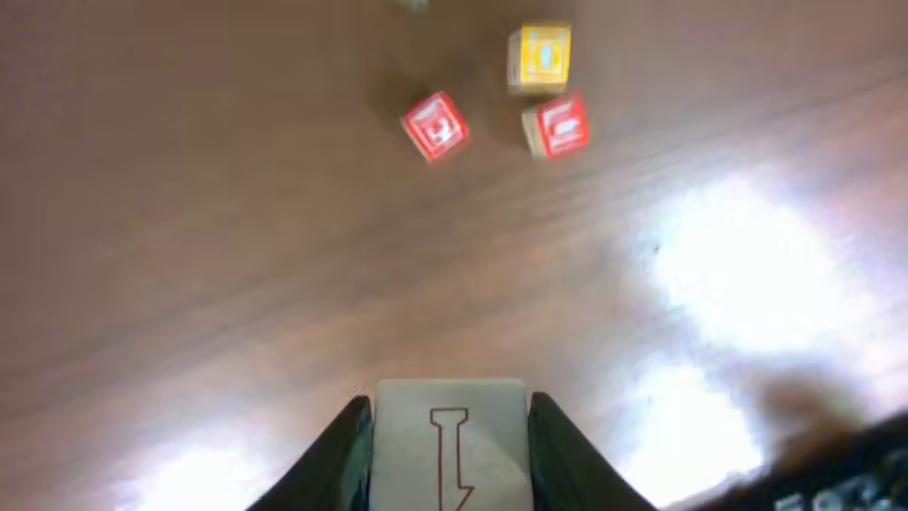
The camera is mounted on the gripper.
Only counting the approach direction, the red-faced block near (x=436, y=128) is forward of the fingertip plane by twenty-one centimetres.
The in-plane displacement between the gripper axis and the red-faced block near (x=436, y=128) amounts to one centimetre left and two centimetres up.
